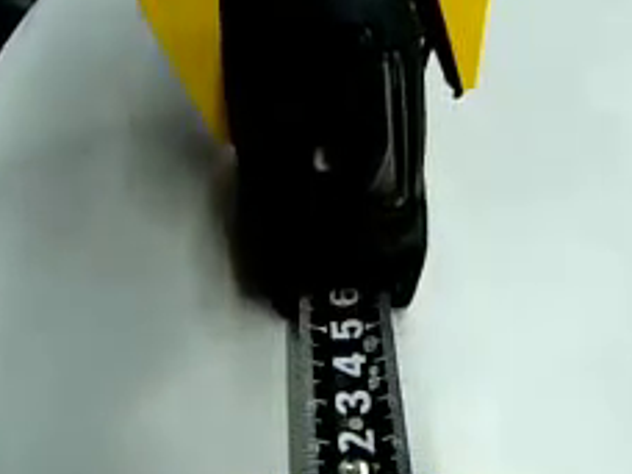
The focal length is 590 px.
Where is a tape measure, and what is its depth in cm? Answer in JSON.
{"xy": [347, 458], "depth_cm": 11.9}
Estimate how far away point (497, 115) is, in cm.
20.6
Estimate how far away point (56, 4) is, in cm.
30.7
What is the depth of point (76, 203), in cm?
18.9
